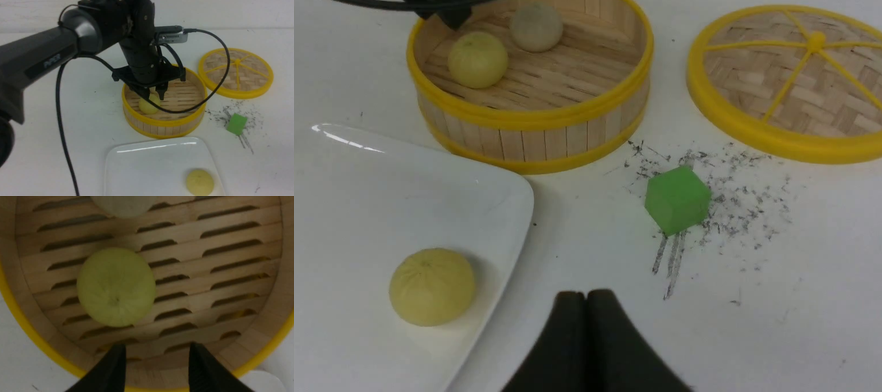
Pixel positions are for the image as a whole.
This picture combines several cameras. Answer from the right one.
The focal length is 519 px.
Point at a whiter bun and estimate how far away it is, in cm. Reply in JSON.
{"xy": [537, 27], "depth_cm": 50.0}
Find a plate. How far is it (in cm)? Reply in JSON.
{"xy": [300, 220], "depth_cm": 41.8}
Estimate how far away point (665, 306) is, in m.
0.364
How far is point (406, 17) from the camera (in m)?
0.623
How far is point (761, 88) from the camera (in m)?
0.475
